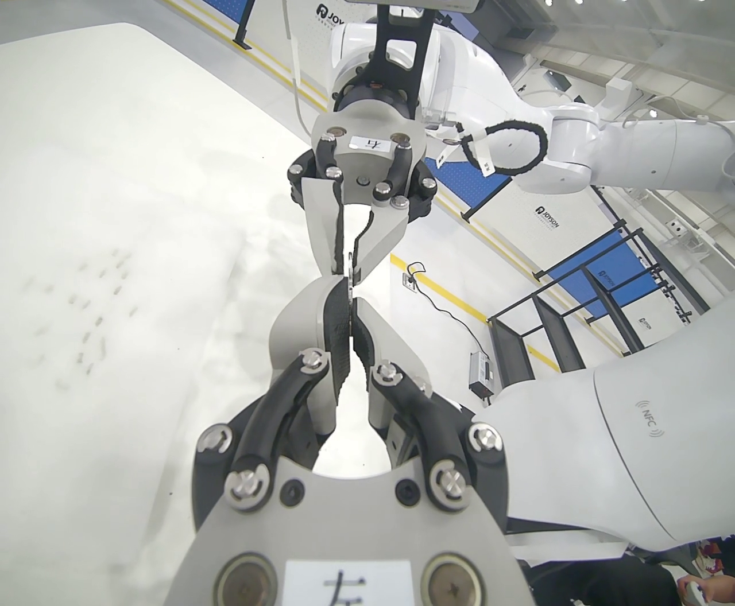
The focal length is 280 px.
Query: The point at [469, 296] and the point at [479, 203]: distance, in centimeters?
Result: 159.1 cm
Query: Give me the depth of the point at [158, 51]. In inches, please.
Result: 16.2 in
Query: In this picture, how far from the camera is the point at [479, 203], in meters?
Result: 3.259 m
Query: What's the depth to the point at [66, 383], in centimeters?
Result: 16.5 cm
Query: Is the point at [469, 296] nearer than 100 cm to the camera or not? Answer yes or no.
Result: No
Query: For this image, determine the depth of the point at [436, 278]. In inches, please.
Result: 84.4 in
